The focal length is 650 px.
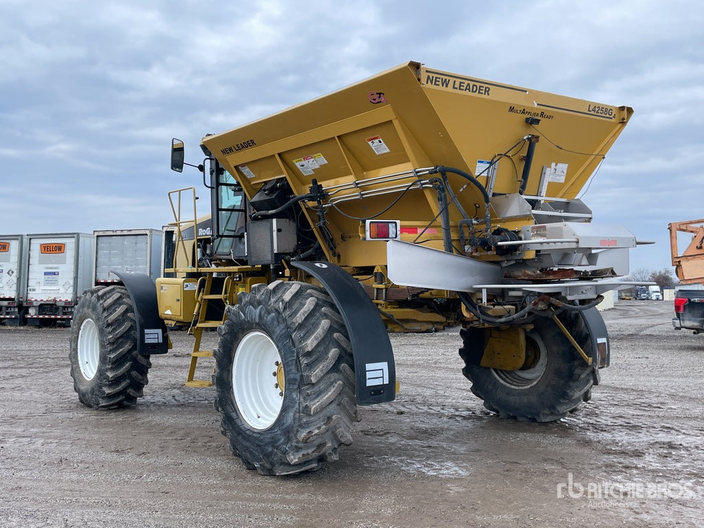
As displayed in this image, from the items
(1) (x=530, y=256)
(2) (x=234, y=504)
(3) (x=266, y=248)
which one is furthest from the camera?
(3) (x=266, y=248)

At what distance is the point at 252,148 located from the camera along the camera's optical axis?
20.5ft

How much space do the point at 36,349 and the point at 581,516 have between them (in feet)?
46.8

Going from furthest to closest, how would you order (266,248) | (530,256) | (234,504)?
(266,248), (530,256), (234,504)

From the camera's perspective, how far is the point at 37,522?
385cm

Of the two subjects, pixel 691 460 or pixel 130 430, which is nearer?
pixel 691 460

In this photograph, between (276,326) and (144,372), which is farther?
(144,372)

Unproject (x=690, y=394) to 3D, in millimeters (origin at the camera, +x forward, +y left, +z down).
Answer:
(8391, -4357, 1685)

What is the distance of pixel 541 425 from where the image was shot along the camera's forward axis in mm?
6375

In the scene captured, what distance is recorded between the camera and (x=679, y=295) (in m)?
14.7

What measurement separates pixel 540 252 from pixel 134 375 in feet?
15.5

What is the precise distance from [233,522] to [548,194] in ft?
12.5

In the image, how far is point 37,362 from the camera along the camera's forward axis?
12.6 m

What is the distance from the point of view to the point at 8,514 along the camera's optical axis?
3992 millimetres

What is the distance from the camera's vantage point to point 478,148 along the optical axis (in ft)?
16.5

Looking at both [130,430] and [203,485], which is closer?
[203,485]

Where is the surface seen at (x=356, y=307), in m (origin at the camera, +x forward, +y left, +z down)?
(4.68, -0.03, 0.31)

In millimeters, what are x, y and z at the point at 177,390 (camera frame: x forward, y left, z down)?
(8906, 2380, 1732)

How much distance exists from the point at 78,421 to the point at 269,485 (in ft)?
10.5

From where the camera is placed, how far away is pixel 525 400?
6.43 m

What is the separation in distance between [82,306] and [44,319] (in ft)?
52.7

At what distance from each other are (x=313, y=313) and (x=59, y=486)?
2.14 meters

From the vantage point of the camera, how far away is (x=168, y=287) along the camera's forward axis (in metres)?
7.57
